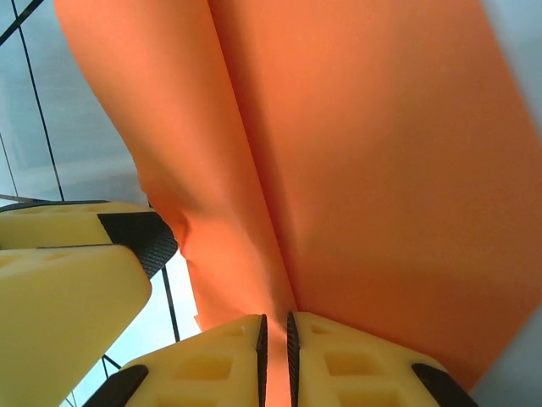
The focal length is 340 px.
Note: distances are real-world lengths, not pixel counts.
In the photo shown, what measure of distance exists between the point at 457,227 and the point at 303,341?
3.9 cm

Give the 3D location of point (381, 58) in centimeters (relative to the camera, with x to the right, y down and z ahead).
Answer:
(2.1, -2.8, 6.2)

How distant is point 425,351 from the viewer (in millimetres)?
71

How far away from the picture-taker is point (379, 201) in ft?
0.228

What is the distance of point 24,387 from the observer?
62 millimetres

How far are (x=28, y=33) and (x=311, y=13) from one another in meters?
0.175

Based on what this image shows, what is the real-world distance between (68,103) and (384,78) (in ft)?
0.511

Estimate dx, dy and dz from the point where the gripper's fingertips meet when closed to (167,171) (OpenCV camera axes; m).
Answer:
(-0.035, -0.046, 0.012)

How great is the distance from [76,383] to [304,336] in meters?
0.048

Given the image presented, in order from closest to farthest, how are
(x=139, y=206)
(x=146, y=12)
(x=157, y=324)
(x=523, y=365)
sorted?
(x=523, y=365) → (x=146, y=12) → (x=139, y=206) → (x=157, y=324)

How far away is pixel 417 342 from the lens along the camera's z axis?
0.072 metres

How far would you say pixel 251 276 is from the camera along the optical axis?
0.095 meters

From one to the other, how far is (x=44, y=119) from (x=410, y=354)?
0.210 meters

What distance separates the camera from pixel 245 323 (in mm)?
81

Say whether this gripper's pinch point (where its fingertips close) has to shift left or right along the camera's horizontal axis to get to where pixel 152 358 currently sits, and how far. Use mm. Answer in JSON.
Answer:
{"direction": "left", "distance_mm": 26}

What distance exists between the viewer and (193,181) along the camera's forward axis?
9.7 centimetres

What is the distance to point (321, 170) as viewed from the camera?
0.250 ft

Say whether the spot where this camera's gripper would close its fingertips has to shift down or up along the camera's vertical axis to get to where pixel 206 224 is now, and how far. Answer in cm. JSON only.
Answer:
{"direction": "up", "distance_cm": 2.9}

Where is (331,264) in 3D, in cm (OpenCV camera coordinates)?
(1.5, 1.4, 8.1)

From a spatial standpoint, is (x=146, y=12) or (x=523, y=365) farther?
(x=146, y=12)

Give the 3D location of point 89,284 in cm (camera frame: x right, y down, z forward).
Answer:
(-3.9, 1.7, 7.1)

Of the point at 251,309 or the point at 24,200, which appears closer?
the point at 251,309

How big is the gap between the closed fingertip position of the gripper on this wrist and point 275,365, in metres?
0.012

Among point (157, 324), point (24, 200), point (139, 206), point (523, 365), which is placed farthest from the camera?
point (24, 200)

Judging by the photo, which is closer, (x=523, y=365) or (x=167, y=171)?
(x=523, y=365)

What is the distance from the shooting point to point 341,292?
0.267 feet

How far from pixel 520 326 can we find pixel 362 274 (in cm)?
3.0
